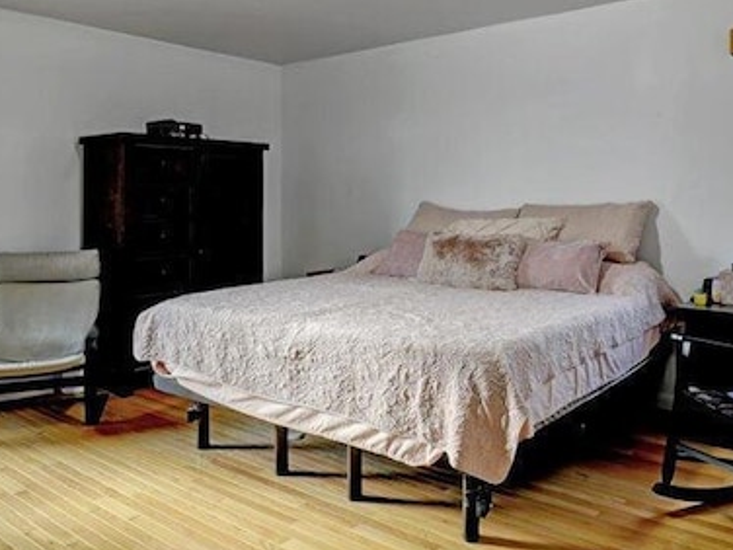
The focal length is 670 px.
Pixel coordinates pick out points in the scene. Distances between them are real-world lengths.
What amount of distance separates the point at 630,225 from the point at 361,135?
7.94 ft

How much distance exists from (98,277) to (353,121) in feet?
7.41

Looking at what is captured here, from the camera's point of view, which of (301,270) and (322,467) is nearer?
(322,467)

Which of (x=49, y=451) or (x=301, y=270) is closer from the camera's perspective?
(x=49, y=451)

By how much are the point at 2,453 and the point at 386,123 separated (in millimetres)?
3295

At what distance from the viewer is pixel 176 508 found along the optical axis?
2827 millimetres

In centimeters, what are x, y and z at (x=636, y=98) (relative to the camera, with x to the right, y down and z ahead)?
(164, -107, 387)

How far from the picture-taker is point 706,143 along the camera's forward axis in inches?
143

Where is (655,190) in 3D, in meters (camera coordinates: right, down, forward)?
(1.73, -0.51, 3.84)

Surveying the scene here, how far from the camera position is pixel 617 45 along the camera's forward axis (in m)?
3.91

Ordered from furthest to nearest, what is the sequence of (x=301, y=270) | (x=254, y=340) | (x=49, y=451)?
(x=301, y=270)
(x=49, y=451)
(x=254, y=340)

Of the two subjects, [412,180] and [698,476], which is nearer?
[698,476]

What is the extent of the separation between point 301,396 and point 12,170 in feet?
9.26

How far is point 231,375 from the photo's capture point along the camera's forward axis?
3054mm

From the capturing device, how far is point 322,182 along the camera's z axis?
572 centimetres

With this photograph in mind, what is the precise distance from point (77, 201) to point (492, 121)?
2.91 meters

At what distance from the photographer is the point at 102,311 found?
451cm

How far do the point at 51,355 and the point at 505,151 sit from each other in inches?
123

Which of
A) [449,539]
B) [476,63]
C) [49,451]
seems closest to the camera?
[449,539]

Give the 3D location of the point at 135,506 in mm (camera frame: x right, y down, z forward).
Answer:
(-918, 922, 2857)

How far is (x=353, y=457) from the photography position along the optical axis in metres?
2.81

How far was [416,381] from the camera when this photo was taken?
7.89ft

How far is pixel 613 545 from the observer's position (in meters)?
2.37
